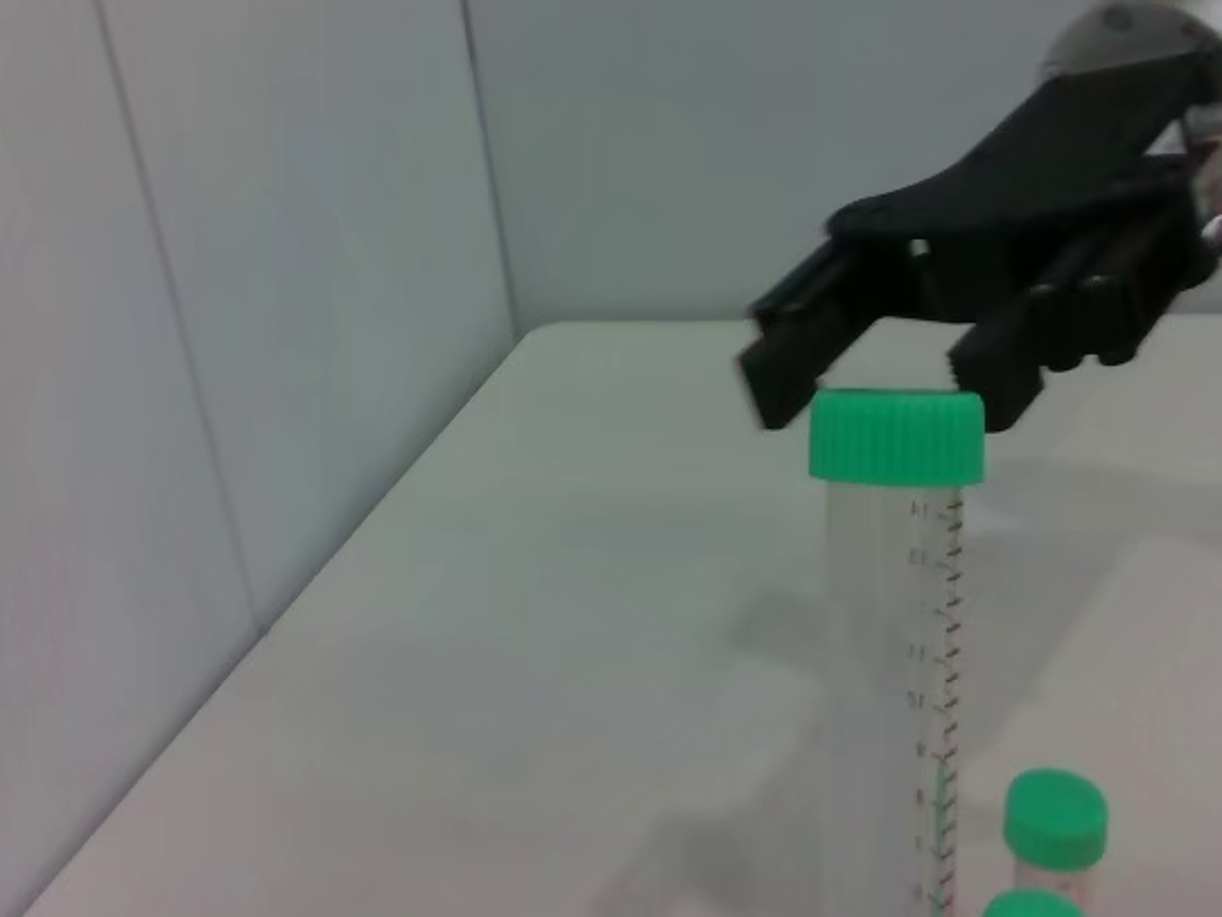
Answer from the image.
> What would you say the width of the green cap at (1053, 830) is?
2.0 centimeters
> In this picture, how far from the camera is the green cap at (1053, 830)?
28.9 centimeters
